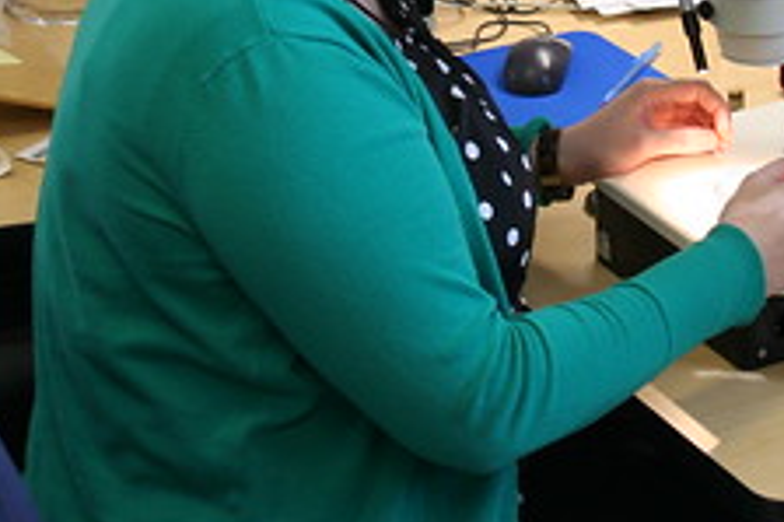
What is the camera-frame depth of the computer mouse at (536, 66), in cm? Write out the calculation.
Opposite edges: (502, 65), (570, 65)
Physical span across the view ≈ 6.6 cm
Span in pixels = 570 - 502 = 68 px
Focal length ≈ 2020 px
Distance from the camera = focal length * physical span / span in pixels = 2020 * 6.6 / 68 = 196.1 cm
